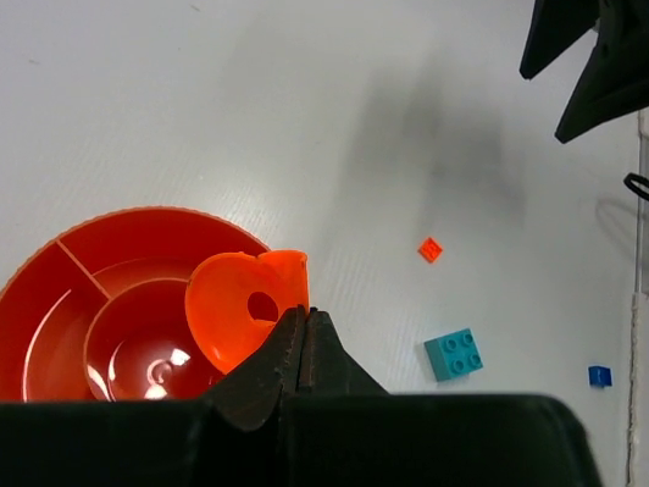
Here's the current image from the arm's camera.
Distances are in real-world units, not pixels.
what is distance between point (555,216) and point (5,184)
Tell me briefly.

I get 45.4 centimeters.

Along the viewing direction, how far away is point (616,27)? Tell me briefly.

It's roughly 27.3 centimeters from the lens.

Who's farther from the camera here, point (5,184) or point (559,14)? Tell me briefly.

My answer is point (559,14).

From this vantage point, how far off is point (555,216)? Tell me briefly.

About 45.9 centimeters from the camera.

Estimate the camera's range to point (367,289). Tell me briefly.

36.6 centimeters, roughly.

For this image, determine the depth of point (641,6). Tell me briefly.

Depth: 26.0 centimeters.

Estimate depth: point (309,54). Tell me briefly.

It's 42.7 centimeters away.

